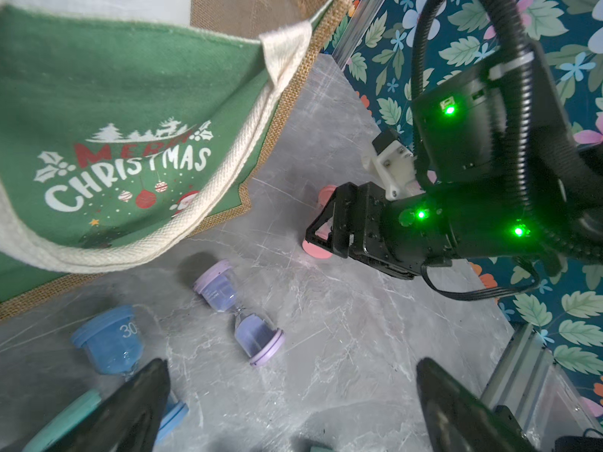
How far away from the viewer does the spot at (262, 248) sit?
1) 327 millimeters
2) 693 millimeters

1

What distance is the spot at (574, 199) from the camera at?
1) 260 millimeters
2) 124 millimeters

2

Which sits closer to the camera, the spot at (301, 255) or the spot at (3, 43), in this frame?
1) the spot at (3, 43)
2) the spot at (301, 255)

1

is the spot at (379, 436) more distant from the lens than the spot at (169, 211)
1) Yes
2) No

1

How long would a straight line from the spot at (379, 436) to the spot at (262, 248) be?
1) 249 millimeters
2) 67 millimeters
3) 129 millimeters
4) 479 millimeters

1

Report the depth value at the spot at (321, 72).
1) 601 millimeters
2) 1031 millimeters

1

Using depth, how far is the spot at (169, 211) from the spot at (301, 255)?
1) 176 millimeters
2) 645 millimeters
3) 337 millimeters

1

